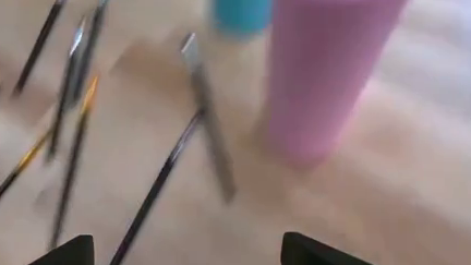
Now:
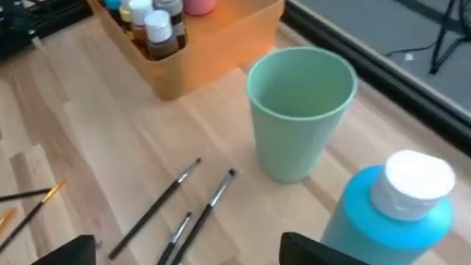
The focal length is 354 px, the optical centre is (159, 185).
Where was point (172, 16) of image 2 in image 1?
out of view
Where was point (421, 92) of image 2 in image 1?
out of view
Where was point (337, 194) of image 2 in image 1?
out of view
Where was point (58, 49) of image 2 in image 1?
out of view
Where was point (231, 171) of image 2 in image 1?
out of view
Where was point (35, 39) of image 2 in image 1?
out of view
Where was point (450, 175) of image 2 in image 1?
out of view
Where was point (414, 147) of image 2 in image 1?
out of view
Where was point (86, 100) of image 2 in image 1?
out of view
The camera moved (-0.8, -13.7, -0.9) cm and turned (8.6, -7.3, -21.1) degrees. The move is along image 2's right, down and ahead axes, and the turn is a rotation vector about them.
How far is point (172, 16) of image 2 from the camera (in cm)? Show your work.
Same point in image 1: out of view, so can't triangulate
Depth by eye ≈ 42.1 cm
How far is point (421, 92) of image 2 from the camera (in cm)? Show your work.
Same point in image 1: out of view, so can't triangulate
Depth by eye ≈ 36.0 cm
